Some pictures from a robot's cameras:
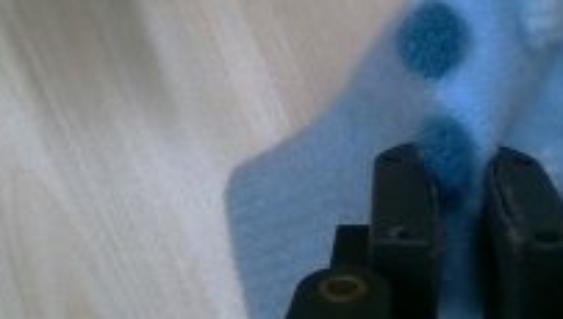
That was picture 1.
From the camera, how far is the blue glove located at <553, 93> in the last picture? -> About 9.7 centimetres
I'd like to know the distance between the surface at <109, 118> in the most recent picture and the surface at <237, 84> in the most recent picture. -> About 3.8 centimetres
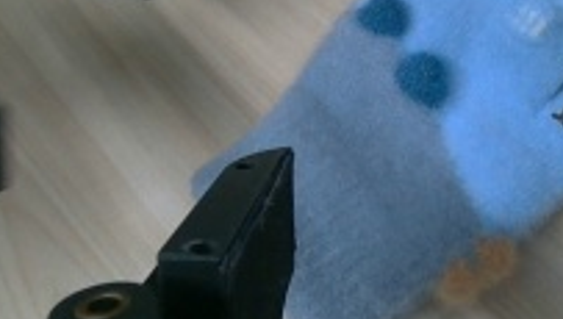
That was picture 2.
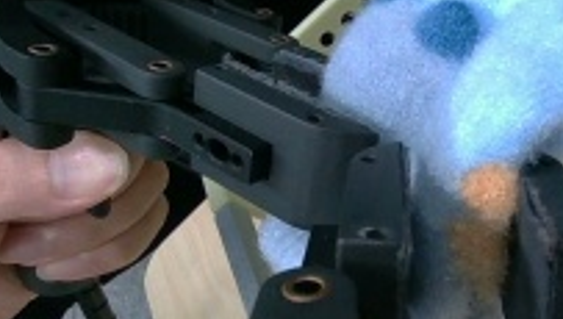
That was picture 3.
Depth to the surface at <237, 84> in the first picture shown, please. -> About 17.8 centimetres
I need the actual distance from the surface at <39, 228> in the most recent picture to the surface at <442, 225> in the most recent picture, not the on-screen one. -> About 14.2 centimetres
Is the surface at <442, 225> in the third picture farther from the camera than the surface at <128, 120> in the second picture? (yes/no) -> No
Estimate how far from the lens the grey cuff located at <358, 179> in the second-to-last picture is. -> About 14.5 centimetres
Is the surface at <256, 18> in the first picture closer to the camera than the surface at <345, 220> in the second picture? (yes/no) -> No
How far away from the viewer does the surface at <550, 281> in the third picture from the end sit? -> About 6.4 centimetres
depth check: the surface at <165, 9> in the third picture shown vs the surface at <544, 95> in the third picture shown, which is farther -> The surface at <165, 9> in the third picture shown
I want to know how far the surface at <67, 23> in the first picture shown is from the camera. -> About 19.1 centimetres
